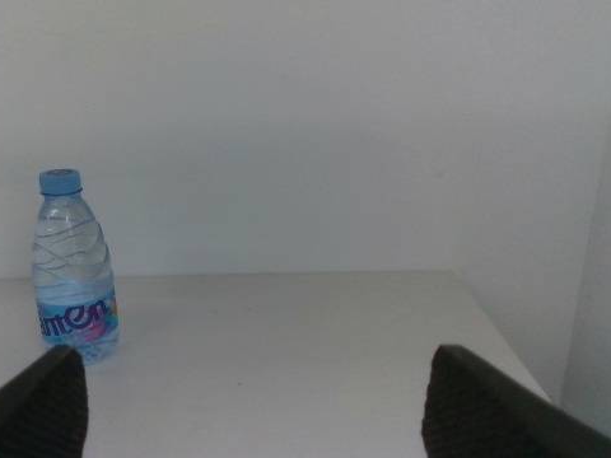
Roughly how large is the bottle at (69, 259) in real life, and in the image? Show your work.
True size ≈ 16.4 cm
Opposite edges: (54, 171), (87, 364)
Size in the image = √((87 - 54)² + (364 - 171)²) = 196 px
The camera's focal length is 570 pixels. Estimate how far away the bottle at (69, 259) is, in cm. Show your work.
Distance = focal length × true size / size in the image = 570 × 16.4 / 196 = 47.7 cm
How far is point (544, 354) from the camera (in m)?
0.684
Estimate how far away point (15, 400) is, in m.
0.090
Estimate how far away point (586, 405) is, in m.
0.649
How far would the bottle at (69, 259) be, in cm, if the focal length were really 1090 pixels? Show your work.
Distance = focal length × true size / size in the image = 1090 × 16.4 / 196 = 91.2 cm
